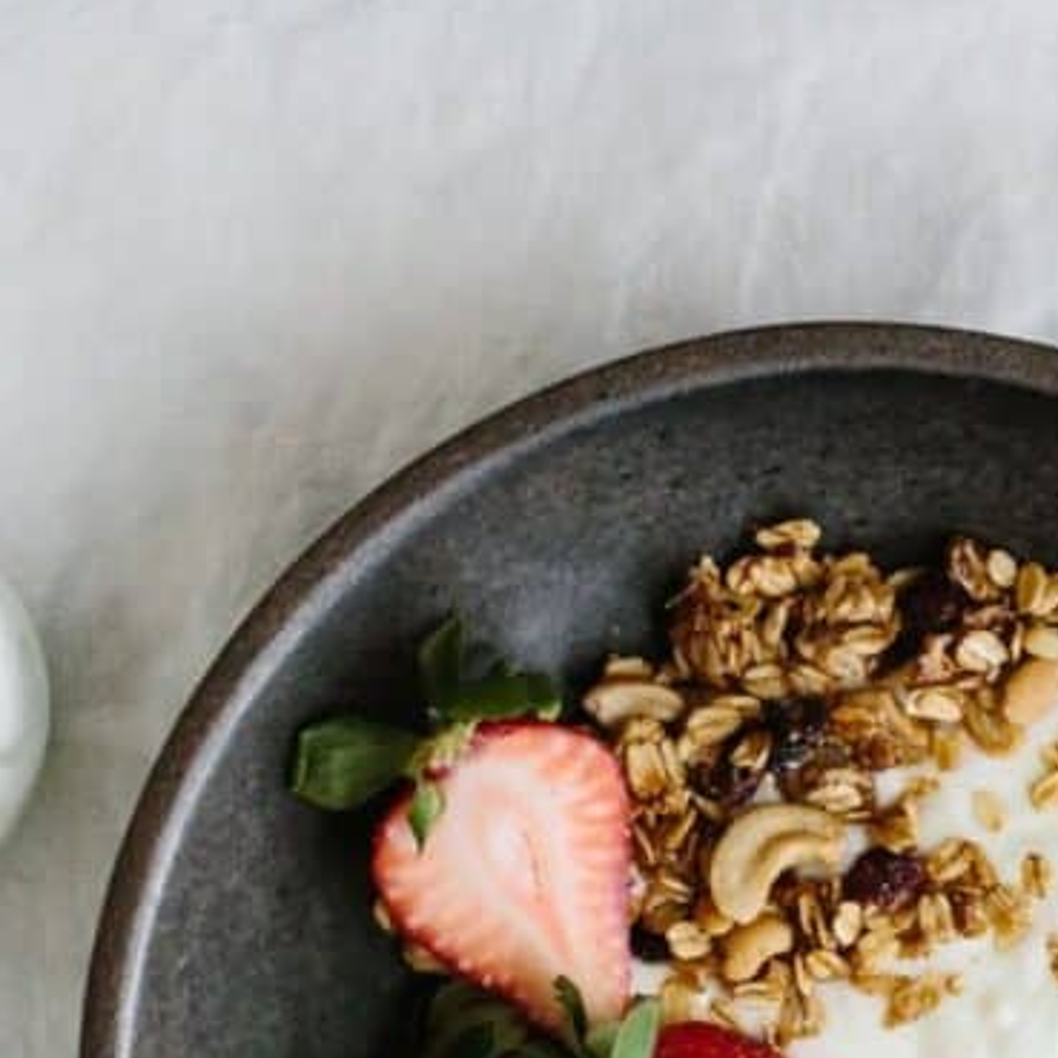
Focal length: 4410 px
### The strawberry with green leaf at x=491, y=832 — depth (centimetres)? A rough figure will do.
Around 56 centimetres.

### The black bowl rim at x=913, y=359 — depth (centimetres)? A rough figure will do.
Around 55 centimetres.

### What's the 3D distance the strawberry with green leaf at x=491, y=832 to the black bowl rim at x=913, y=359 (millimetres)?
It's about 80 millimetres.

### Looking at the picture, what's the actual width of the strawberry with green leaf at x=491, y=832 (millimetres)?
I'd put it at 35 millimetres.

